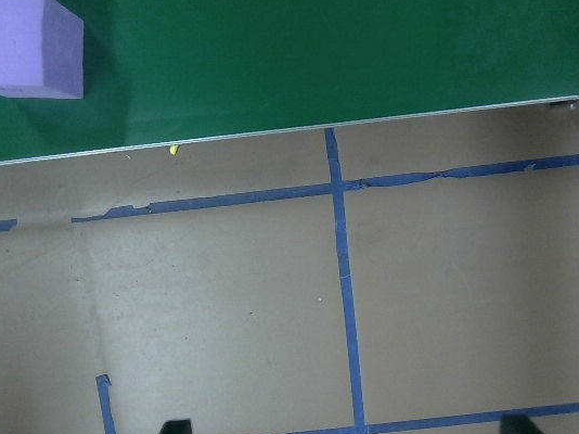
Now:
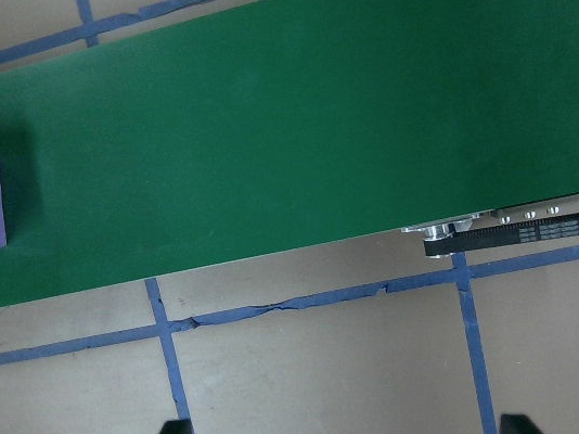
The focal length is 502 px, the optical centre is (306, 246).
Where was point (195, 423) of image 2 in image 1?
[353, 273]
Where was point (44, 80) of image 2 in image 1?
out of view
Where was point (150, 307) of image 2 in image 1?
[327, 166]
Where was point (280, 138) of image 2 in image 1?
[507, 11]
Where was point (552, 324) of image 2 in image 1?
out of view
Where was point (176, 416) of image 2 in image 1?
[336, 266]
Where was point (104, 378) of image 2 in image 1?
[275, 228]
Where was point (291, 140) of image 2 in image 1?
[515, 14]
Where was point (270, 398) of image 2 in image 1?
[423, 254]
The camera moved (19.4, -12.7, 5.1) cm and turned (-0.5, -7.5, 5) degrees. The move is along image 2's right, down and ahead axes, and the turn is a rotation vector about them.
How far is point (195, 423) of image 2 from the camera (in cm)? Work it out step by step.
In image 1: (353, 273)
Lens distortion: small
With the camera's turn undone = (353, 273) rotated by (0.5, 7.5, -5) degrees = (422, 262)
Shift in x = 422 − 195 = 227 px
Pixels from centre = 422 − 306 = 116 px
Depth = (focal length × move right − pixels from centre × move ahead) ÷ shift = (502 × 19.4 − 116 × 5.1) ÷ 227 = (9738.8 − 591.6) ÷ 227 = 9147.2 ÷ 227 = 40.3 cm
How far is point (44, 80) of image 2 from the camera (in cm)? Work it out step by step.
In image 1: out of view, so can't triangulate
Estimated depth ≈ 31.6 cm
